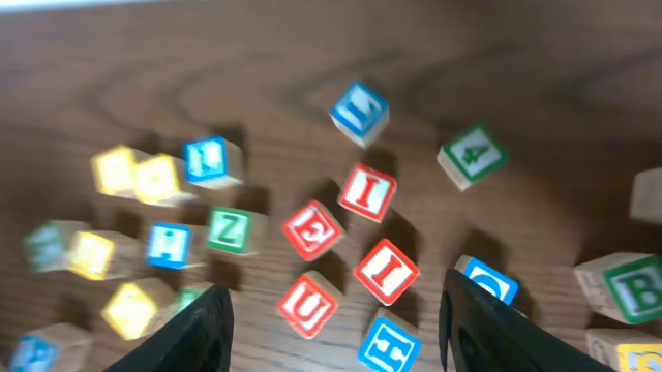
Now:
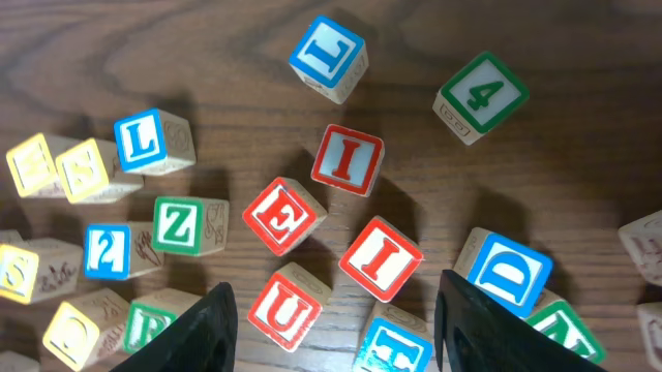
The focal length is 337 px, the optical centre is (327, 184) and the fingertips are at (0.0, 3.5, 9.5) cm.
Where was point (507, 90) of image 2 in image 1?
[492, 152]
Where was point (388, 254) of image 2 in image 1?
[392, 268]
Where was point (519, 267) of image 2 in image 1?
[492, 287]
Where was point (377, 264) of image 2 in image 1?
[383, 274]
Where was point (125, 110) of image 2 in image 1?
[189, 134]
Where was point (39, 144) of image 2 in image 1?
[125, 155]
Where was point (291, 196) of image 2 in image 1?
[321, 216]
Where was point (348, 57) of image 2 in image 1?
[376, 116]
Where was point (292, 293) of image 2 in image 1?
[315, 292]
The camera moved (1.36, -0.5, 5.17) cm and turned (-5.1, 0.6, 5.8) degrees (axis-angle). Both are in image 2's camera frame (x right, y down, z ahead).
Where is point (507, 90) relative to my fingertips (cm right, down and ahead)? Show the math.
Match in image 1: (492, 152)
Lens distortion: small
Corrected for the turn = (492, 152) rotated by (5.1, -0.6, -5.8) degrees = (484, 105)
Shift in x = 484 − 507 = -23 px
Pixels from centre = 484 − 327 = 157 px
Depth = (focal length × move right − pixels from centre × move ahead) ÷ shift = (337 × 1.36 − 157 × 5.17) ÷ (-23) = (458.32 − 811.69) ÷ (-23) = -353.37 ÷ (-23) = 15.4 cm
Right of the camera = (x − centre x) × depth ÷ focal length = (507 − 327) × 15.4 ÷ 337 = 8.2 cm
Down from the camera = (y − centre y) × depth ÷ focal length = (90 − 184) × 15.4 ÷ 337 = -4.3 cm
Offset = (right, down, depth) − fingertips = (8.2, -4.3, 15.4) − (0.0, 3.5, 9.5) = (8.2, -7.8, 5.9) cm
If I closed now, would that point be between the fingertips? no
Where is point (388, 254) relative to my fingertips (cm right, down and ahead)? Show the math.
Match in image 1: (392, 268)
Lens distortion: small
Corrected for the turn = (392, 268) rotated by (5.1, -0.6, -5.8) degrees = (394, 230)
Shift in y = 230 − 254 = -24 px
Pixels from centre = 230 − 184 = 46 px
Depth = (focal length × move down − pixels from centre × move ahead) ÷ shift = (337 × (-0.5) − 46 × 5.17) ÷ (-24) = (-168.5 − 237.82) ÷ (-24) = -406.32 ÷ (-24) = 16.9 cm
Right of the camera = (x − centre x) × depth ÷ focal length = (388 − 327) × 16.9 ÷ 337 = 3.1 cm
Down from the camera = (y − centre y) × depth ÷ focal length = (254 − 184) × 16.9 ÷ 337 = 3.5 cm
Offset = (right, down, depth) − fingertips = (3.1, 3.5, 16.9) − (0.0, 3.5, 9.5) = (3.1, 0.0, 7.4) cm
If I closed now, would that point be between the fingertips? no
